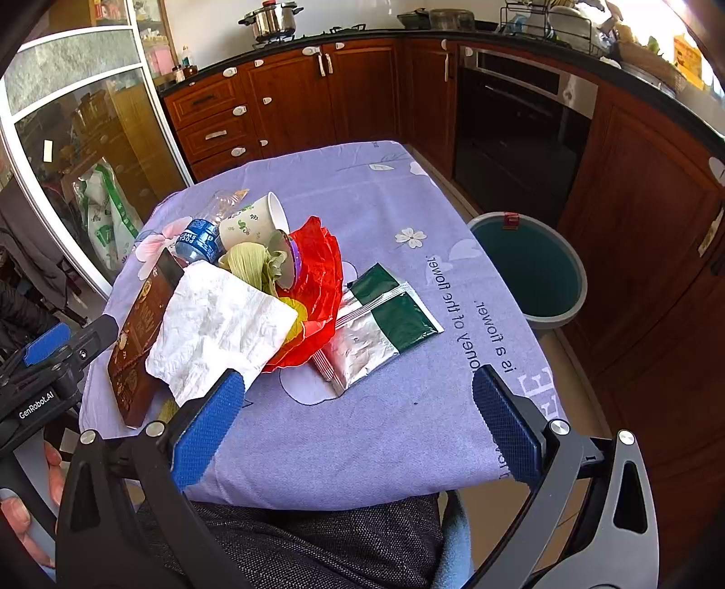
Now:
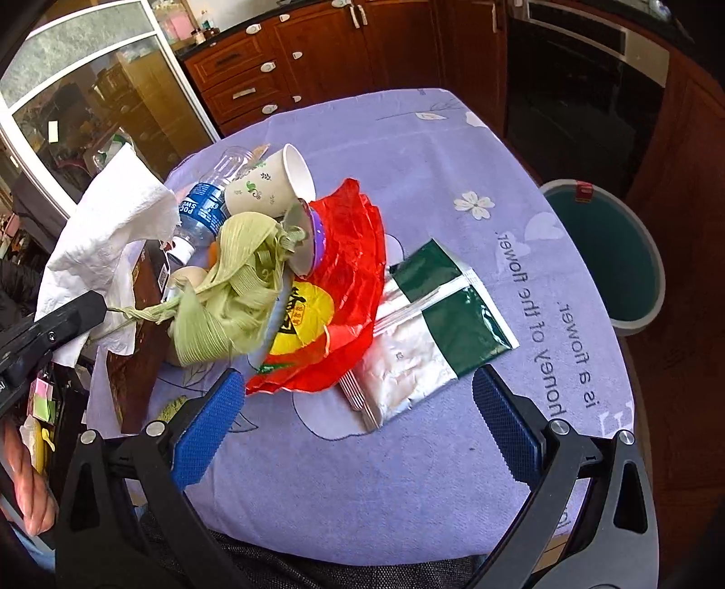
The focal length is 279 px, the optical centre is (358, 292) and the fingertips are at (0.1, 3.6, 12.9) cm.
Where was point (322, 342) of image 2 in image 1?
[300, 334]
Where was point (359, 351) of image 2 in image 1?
[326, 338]
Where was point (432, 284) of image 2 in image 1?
[378, 292]
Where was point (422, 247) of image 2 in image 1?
[370, 269]
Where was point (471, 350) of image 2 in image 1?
[407, 334]
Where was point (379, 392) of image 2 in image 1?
[344, 365]
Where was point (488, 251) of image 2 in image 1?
[419, 269]
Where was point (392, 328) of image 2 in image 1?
[350, 322]
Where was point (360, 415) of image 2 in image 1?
[331, 384]
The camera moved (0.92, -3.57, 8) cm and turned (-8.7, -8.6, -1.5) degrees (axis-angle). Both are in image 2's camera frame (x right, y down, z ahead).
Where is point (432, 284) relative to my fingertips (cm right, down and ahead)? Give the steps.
In image 1: (378, 292)
Lens distortion: small
Corrected for the turn = (378, 292) rotated by (8.7, 8.6, 1.5) degrees = (422, 250)
Parallax in y = 250 − 284 = -34 px
Pixels from centre = 250 − 292 = -42 px
Depth = (focal length × move down − pixels from centre × move ahead) / parallax = (279 × (-3.57) − (-42) × 8) / (-34) = (-996.03 − (-336)) / (-34) = -660.03 / (-34) = 19.4 cm
Right of the camera ≈ 5.3 cm
Down from the camera ≈ -0.6 cm
Offset = (right, down, depth) − fingertips = (5.3, -0.6, 19.4) − (0.1, 3.6, 12.9) = (5.2, -4.2, 6.5) cm
Between the fingers? no
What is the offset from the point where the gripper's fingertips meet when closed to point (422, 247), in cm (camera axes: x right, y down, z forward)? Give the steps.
In image 1: (370, 269)
Lens distortion: too large to triangulate
Depth ≈ 21.6 cm
Right of the camera ≈ 5.1 cm
Down from the camera ≈ -3.6 cm
Offset = (right, down, depth) − fingertips = (5.1, -3.6, 21.6) − (0.1, 3.6, 12.9) = (5.0, -7.2, 8.7) cm
Between the fingers? no
